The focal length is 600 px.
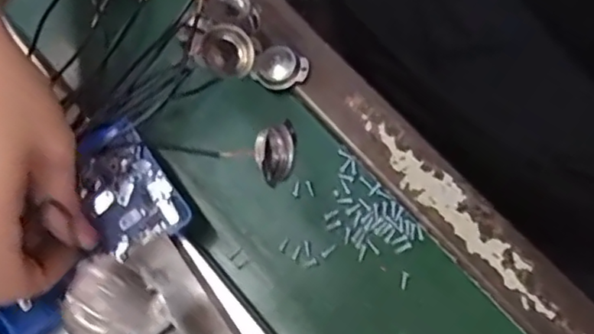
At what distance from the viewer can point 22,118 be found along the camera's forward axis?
10.12 inches

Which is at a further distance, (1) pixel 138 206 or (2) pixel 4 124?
(1) pixel 138 206

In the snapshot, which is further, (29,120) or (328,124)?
(328,124)

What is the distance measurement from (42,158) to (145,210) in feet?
0.242

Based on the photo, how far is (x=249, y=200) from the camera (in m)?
0.355

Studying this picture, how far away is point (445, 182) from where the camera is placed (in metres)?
0.346

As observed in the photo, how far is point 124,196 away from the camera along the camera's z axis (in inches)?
13.12

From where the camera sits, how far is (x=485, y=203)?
1.121 feet

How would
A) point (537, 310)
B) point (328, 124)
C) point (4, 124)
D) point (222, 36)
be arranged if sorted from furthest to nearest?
1. point (328, 124)
2. point (537, 310)
3. point (222, 36)
4. point (4, 124)

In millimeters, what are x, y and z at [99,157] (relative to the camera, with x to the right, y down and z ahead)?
(-107, -6, 329)

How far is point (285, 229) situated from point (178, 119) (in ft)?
0.311

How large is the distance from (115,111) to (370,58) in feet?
0.569

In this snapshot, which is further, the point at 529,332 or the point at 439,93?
the point at 439,93

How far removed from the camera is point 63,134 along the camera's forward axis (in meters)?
0.274

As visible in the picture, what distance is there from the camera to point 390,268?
0.337 metres

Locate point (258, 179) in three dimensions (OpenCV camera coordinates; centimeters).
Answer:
(-2.3, 0.7, 35.8)

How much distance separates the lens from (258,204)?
35.5 centimetres

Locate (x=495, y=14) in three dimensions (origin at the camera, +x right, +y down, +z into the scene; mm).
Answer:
(107, -83, 322)

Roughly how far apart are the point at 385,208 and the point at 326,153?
0.050 m

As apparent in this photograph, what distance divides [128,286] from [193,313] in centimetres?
8.4

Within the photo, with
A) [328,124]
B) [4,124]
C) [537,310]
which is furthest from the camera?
[328,124]

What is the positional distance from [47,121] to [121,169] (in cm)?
7.1

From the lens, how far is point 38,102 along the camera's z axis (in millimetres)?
263
